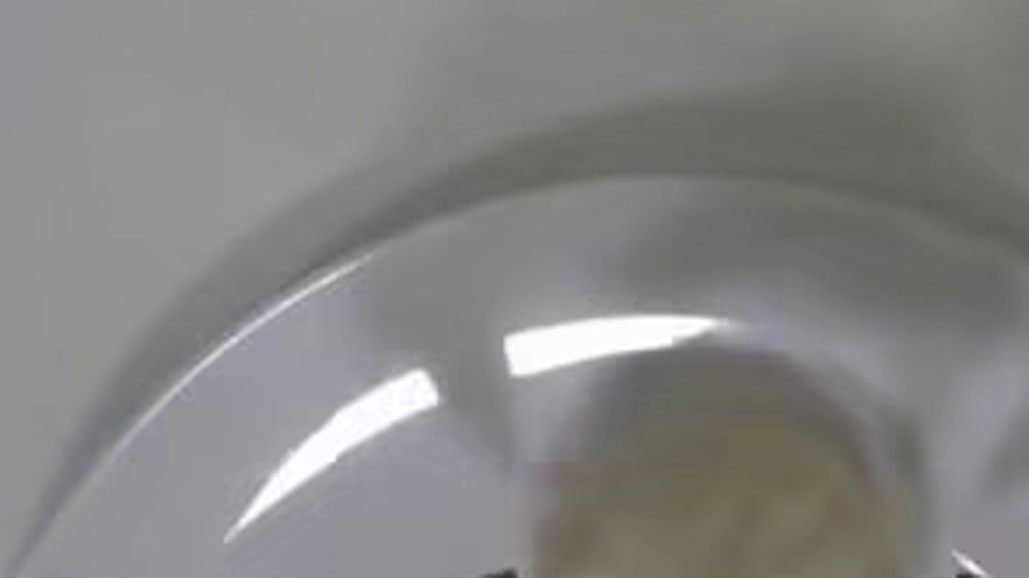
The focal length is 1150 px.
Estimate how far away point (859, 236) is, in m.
0.240
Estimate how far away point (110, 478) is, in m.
0.237
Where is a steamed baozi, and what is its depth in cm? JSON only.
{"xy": [712, 530], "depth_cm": 25.7}
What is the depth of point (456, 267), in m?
0.243
